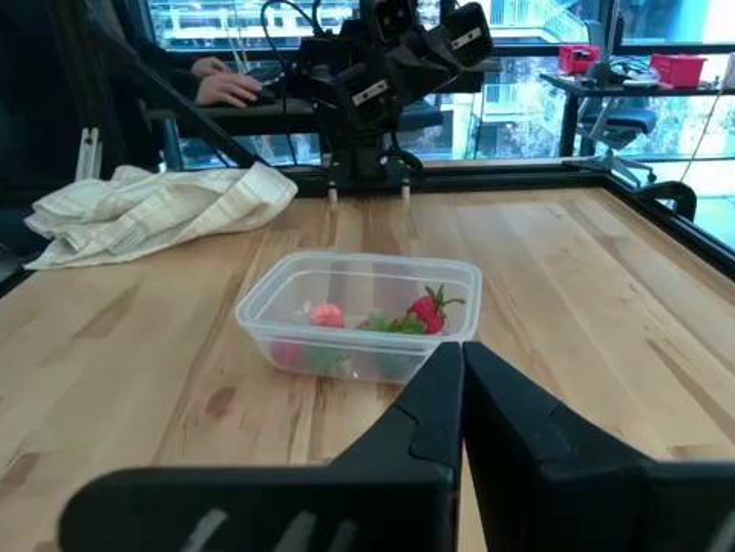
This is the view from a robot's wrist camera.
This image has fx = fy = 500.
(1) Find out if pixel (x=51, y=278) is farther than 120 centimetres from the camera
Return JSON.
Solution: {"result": false}
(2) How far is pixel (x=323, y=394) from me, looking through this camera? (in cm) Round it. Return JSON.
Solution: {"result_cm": 35}
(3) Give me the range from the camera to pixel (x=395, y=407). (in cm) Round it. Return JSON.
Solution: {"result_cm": 7}
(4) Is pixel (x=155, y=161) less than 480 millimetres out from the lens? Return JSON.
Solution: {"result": false}
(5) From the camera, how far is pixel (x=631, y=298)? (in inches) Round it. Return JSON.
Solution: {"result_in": 18}
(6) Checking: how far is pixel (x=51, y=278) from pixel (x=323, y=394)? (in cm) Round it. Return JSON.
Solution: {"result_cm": 36}
